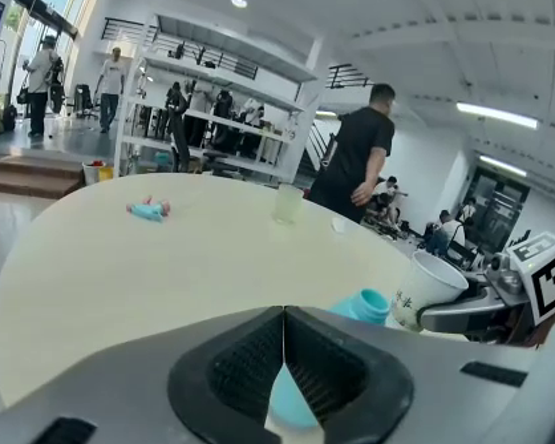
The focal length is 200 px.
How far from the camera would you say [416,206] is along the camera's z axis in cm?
434.5

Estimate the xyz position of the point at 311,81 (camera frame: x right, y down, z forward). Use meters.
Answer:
(0.449, -1.863, 2.298)

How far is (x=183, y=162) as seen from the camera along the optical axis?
1.442 m

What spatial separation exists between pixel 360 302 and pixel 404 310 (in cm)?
13.0

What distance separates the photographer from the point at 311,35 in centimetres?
215.5

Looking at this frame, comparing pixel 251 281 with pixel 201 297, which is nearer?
pixel 201 297

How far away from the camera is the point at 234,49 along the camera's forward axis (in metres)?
1.792

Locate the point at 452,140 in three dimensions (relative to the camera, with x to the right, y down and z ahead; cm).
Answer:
(396.3, -181.6, 346.0)

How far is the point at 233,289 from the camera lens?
29.3 cm

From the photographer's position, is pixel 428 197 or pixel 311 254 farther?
pixel 428 197

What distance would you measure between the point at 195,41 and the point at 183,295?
2.715 m

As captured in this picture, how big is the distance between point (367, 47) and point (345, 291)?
338.1cm

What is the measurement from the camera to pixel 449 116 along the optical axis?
119.49 inches

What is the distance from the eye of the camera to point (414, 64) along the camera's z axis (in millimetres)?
2221

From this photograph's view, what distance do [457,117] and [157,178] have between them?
5063 millimetres

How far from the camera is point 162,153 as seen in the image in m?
2.579

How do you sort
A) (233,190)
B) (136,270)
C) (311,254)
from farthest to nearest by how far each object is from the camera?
1. (233,190)
2. (311,254)
3. (136,270)

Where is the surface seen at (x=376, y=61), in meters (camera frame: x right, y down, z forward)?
(1.705, -2.747, 2.648)

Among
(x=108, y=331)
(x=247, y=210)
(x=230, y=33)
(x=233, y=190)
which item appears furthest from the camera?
(x=230, y=33)

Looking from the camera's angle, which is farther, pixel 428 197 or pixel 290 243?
pixel 428 197

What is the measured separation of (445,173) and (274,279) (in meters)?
5.235

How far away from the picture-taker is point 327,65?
235.8 centimetres

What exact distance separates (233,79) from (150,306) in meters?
2.115
